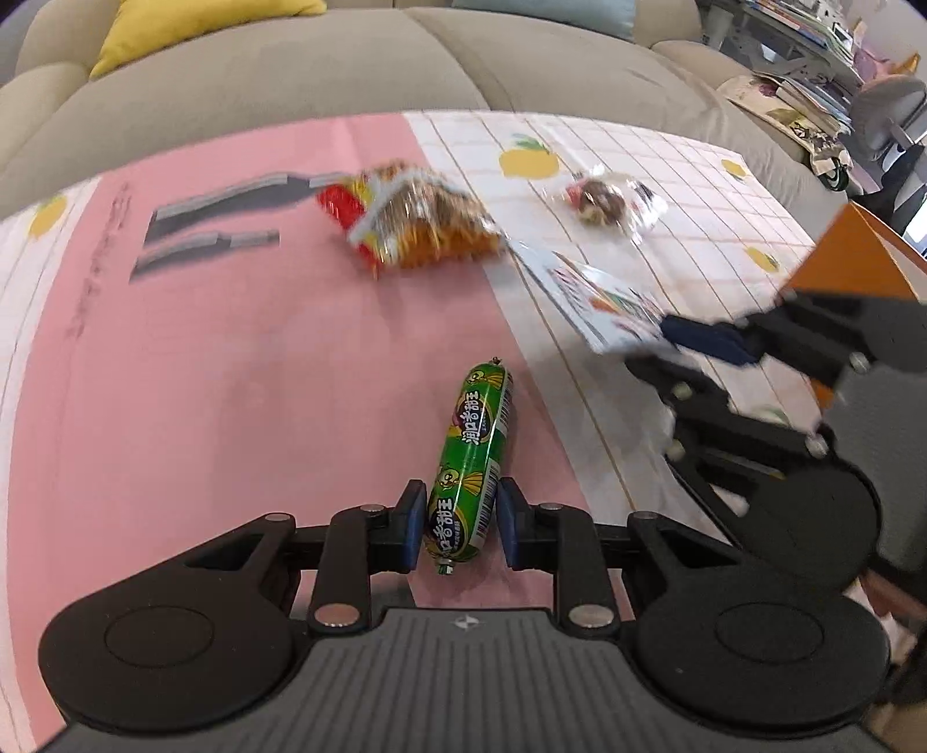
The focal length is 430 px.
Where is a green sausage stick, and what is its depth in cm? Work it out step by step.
Location: (472, 464)
Endpoints: (439, 459), (501, 472)
Size in the image = sqrt((501 - 439)^2 + (472 - 459)^2) = 63 px
Physical size: about 2.2 cm
Depth = focal length * physical size / size in the image = 430 * 2.2 / 63 = 15.0 cm
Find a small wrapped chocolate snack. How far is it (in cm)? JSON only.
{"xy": [602, 202], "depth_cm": 27.2}
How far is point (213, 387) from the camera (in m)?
0.177
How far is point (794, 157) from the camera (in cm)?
64.5
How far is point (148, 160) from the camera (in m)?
0.268
